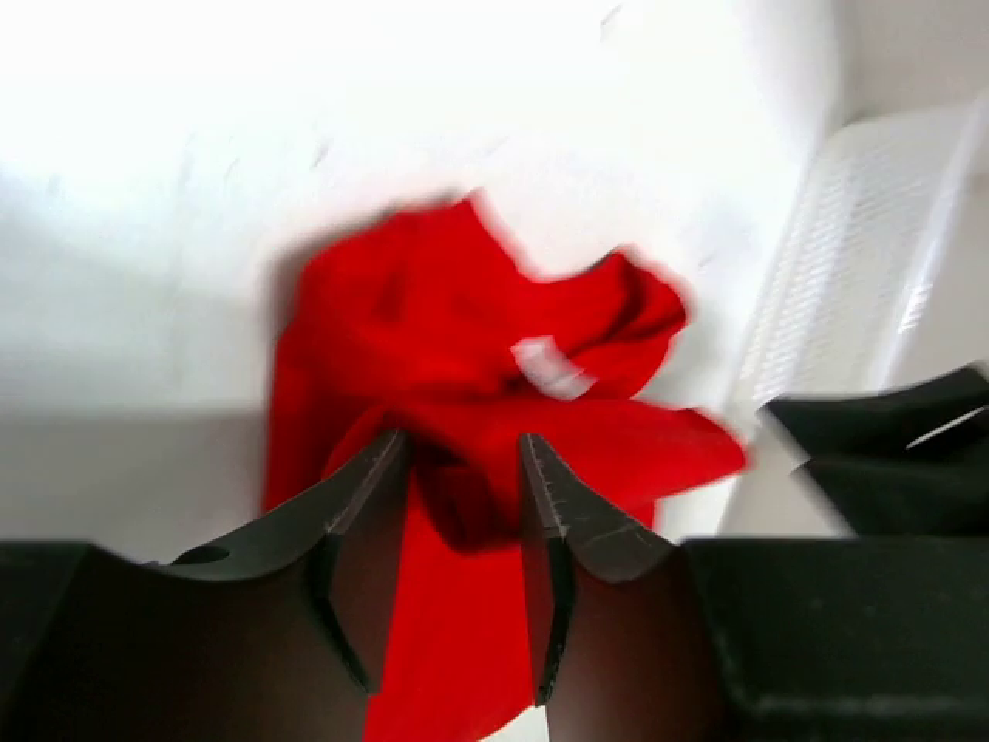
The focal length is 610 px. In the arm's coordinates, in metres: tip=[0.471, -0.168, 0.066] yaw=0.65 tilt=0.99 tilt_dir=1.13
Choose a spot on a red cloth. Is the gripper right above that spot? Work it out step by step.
Red cloth: pixel (413, 313)
Spot straight below the gripper: (349, 396)
Error right in the picture ≈ 0.029 m
Error up in the picture ≈ 0.016 m
Picture right, in the arm's axes = (cos(yaw), sin(yaw)) = (cos(0.65), sin(0.65)) = (0.796, 0.605)
Picture up, in the arm's axes = (-sin(yaw), cos(yaw)) = (-0.605, 0.796)
Move = error right × picture right + error up × picture up = 0.029 × (0.796, 0.605) + 0.016 × (-0.605, 0.796) = (0.013, 0.030) m
Goal = tip + move = (0.471, -0.168) + (0.013, 0.030) = (0.484, -0.138) m
Distance to move = √(0.013² + 0.030²) = 0.033 m
Lined up (within 0.02 m)? 0.033 ≥ 0.02, so no
